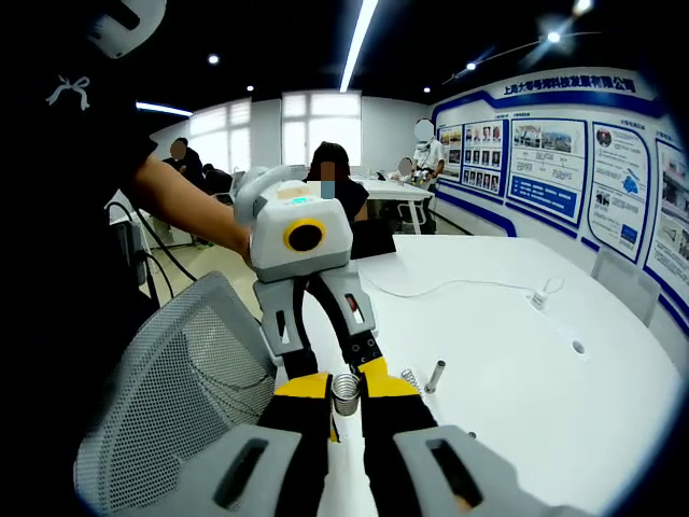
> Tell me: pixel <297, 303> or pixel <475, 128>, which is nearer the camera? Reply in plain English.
Pixel <297, 303>, by the look of it.
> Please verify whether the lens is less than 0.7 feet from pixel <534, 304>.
no
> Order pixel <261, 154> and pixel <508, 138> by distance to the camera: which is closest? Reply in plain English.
The nearer one is pixel <508, 138>.
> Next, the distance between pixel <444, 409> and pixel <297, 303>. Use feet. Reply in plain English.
Estimated: 0.8 feet.
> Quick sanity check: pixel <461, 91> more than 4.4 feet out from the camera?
yes
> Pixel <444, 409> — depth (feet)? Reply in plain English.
That's 0.8 feet.
